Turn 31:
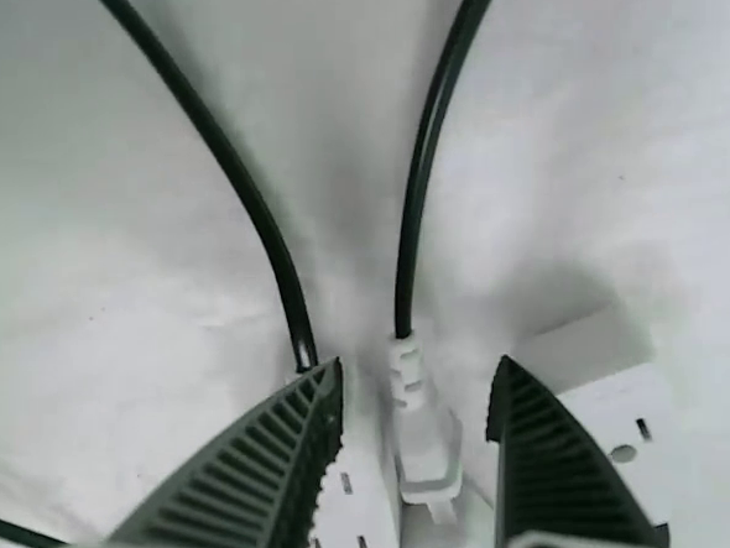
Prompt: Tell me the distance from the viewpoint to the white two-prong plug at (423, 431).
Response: 13.0 centimeters

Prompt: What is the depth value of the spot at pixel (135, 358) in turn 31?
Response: 15.2 centimeters

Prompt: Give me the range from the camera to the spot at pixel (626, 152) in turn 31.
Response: 11.6 centimeters

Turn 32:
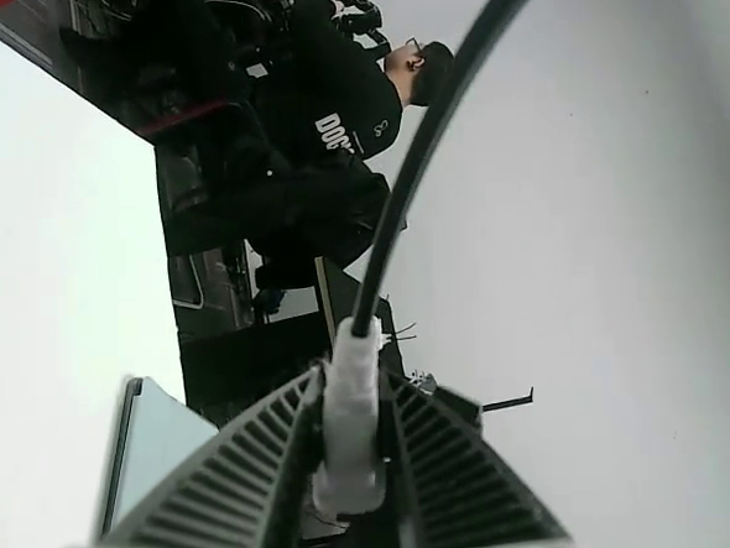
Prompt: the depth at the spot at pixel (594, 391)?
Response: 238.9 centimeters

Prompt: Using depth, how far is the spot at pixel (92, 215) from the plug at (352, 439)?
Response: 66.4 centimeters

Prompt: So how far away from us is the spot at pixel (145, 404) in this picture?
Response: 66.0 centimeters

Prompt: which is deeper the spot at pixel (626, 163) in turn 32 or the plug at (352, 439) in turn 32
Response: the spot at pixel (626, 163) in turn 32

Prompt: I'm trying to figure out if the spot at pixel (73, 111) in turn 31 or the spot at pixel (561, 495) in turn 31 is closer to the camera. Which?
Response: the spot at pixel (561, 495) in turn 31

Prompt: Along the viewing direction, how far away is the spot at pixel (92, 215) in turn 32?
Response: 68.3 centimeters

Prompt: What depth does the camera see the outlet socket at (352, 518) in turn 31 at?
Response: 14.0 centimeters

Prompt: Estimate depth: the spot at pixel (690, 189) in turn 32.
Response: 244.9 centimeters

